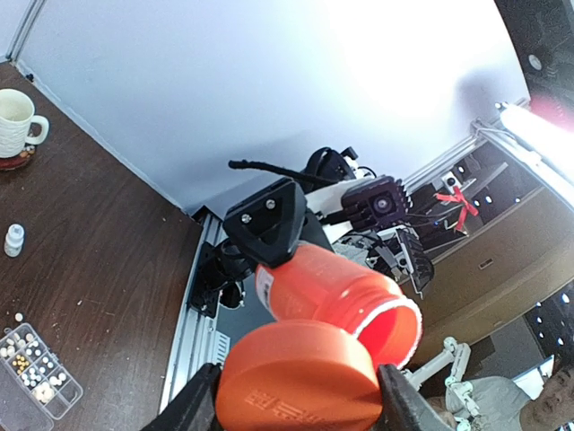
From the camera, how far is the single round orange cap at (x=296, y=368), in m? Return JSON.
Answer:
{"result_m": 0.071}
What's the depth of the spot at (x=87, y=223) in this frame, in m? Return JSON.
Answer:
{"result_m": 0.478}
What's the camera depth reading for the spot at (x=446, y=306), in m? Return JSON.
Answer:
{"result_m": 2.509}
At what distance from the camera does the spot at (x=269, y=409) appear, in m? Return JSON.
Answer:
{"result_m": 0.073}
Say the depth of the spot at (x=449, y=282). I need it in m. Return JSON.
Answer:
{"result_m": 2.608}
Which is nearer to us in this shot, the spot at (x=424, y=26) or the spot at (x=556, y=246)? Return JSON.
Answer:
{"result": "spot at (x=424, y=26)"}
